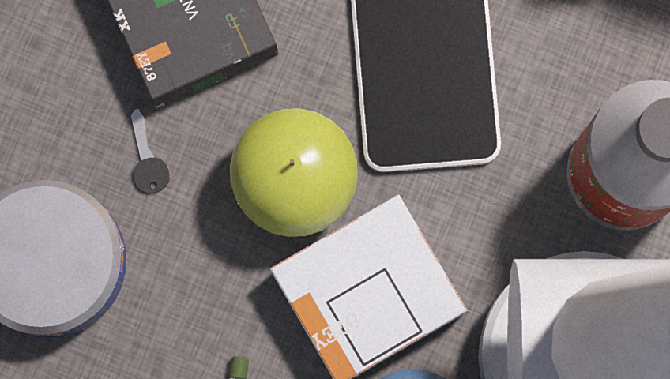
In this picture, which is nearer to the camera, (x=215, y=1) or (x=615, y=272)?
(x=615, y=272)

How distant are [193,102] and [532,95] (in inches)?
7.60

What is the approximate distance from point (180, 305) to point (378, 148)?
142 millimetres

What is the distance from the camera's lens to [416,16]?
108.7 centimetres

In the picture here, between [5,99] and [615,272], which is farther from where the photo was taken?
[5,99]

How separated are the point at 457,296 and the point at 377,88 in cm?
12.9

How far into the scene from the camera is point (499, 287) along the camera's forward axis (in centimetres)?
107.4

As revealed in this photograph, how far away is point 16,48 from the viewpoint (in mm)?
1094

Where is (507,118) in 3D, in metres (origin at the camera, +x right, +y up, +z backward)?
(0.098, 0.040, -1.087)

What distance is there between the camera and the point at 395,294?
1045 millimetres

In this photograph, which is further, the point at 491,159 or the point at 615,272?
the point at 491,159

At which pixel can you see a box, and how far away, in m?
(368, 290), 1.045 m

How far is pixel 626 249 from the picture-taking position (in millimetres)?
1077

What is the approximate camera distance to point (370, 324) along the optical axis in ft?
3.42

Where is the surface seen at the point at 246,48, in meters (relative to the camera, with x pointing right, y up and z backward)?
(-0.049, 0.078, -1.064)

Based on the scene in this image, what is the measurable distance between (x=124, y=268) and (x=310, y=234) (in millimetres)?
107

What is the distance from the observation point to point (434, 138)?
1078 mm

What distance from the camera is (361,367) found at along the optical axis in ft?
3.41
